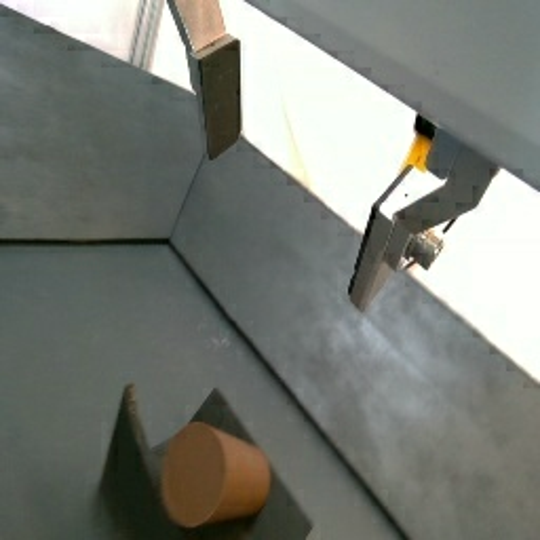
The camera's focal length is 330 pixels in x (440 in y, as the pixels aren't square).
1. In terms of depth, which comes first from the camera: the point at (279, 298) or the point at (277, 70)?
the point at (279, 298)
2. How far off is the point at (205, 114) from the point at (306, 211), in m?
roughly 0.394 m
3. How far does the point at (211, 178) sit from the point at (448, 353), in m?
roughly 0.410 m
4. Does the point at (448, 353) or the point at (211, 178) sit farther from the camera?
the point at (211, 178)
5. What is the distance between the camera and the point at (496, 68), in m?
roughly 0.062 m
